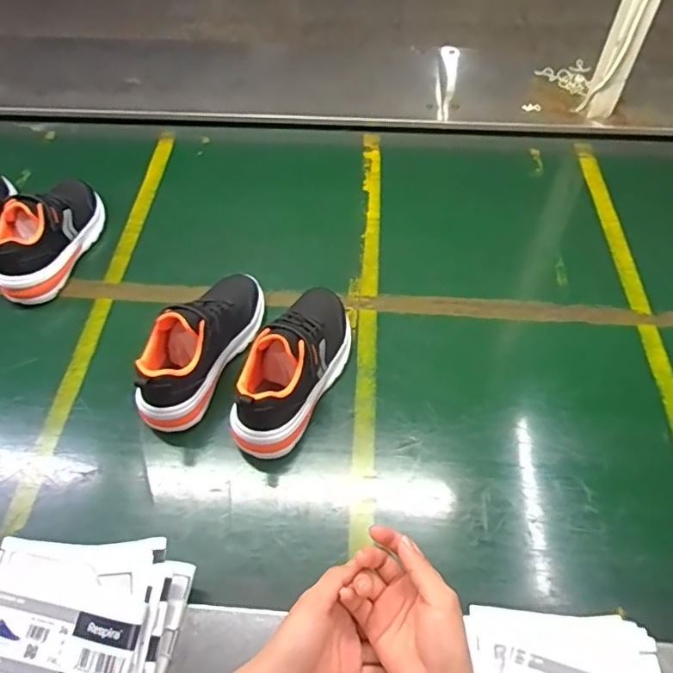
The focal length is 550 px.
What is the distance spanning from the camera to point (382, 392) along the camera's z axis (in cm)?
63.9

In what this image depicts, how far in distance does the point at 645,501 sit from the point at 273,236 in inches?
22.75

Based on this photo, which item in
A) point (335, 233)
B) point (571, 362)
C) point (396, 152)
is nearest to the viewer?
point (571, 362)

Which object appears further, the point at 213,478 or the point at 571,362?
the point at 571,362

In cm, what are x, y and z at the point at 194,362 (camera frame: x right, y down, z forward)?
(-15.1, 2.8, 58.2)

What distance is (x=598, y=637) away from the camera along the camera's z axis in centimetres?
45.0

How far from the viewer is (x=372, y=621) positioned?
449 millimetres

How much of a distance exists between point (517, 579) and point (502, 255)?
47.6 cm

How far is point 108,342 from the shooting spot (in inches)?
27.52

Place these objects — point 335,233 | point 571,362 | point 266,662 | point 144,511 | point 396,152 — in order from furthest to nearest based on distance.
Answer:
point 396,152, point 335,233, point 571,362, point 144,511, point 266,662

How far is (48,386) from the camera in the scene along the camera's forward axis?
2.157 feet

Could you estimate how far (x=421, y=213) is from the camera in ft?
2.799

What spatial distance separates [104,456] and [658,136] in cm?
97.1

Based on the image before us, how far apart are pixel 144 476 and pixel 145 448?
1.25 inches

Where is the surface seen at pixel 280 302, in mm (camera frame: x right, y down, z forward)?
(-74, -45, 722)

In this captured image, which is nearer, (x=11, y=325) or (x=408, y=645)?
(x=408, y=645)

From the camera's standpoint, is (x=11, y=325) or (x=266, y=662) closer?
(x=266, y=662)

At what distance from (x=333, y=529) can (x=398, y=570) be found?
0.313 ft

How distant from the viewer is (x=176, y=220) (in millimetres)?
840

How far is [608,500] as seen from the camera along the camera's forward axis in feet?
1.858

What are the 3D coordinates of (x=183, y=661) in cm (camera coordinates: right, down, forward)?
(-12.8, 27.3, 46.1)

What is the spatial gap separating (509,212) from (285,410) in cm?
51.9

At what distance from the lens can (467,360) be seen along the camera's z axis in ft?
2.166
